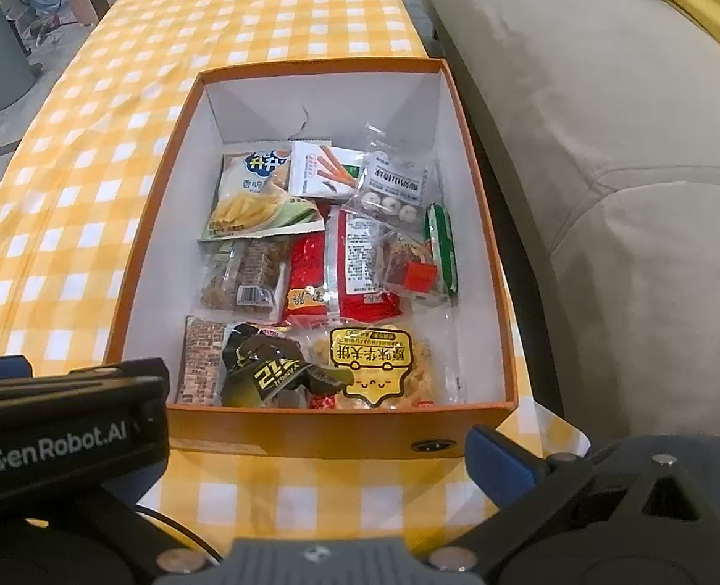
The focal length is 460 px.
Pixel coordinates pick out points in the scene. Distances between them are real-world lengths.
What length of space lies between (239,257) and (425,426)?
0.691ft

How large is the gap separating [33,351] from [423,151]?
420mm

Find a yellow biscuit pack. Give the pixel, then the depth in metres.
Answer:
[378,362], 0.305 metres

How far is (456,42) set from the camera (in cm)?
89.2

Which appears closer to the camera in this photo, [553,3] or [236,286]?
[236,286]

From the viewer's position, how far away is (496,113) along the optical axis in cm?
74.0

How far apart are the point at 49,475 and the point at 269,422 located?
15.6 centimetres

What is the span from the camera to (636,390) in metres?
0.416

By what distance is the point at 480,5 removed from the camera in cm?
77.1

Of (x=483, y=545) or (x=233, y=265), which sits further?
(x=233, y=265)

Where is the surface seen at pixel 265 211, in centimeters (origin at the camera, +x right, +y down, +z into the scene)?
(-7.6, -6.7, 36.9)

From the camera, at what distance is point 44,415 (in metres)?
0.067

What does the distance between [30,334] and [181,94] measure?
0.358 metres

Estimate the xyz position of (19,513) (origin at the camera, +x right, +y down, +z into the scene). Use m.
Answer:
(-0.064, 0.041, 0.062)

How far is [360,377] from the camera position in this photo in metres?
0.296

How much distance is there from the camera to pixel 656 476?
0.075m

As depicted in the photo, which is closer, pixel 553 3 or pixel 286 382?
pixel 286 382

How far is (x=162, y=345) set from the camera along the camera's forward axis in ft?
0.945
